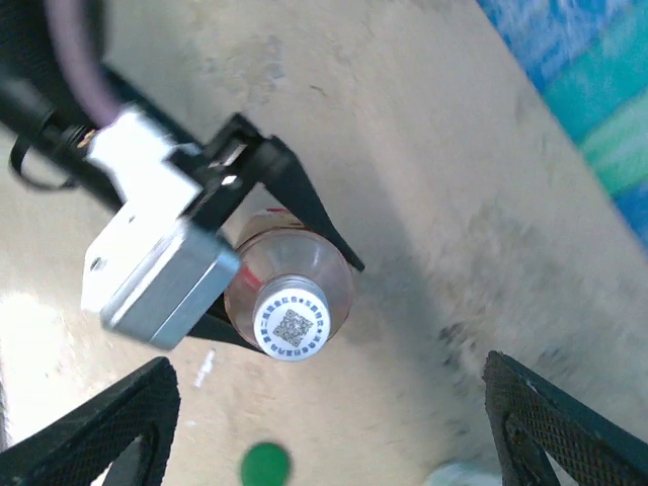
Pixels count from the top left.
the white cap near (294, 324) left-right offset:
0.5 inches to the left
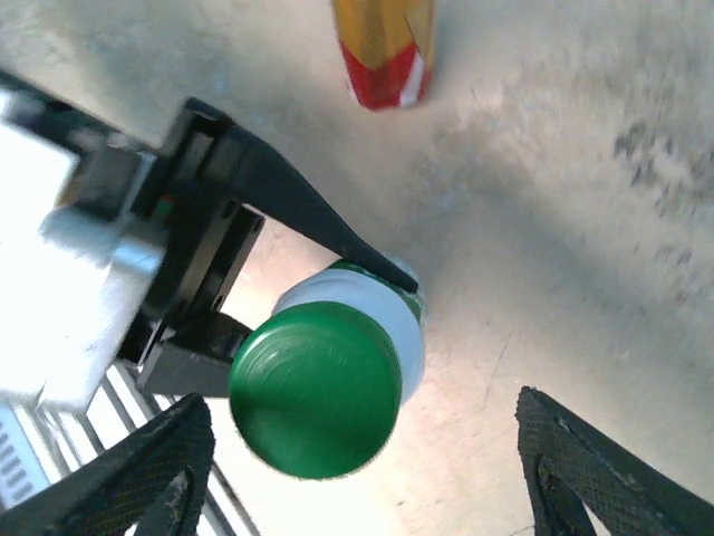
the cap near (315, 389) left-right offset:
0.4 inches to the left
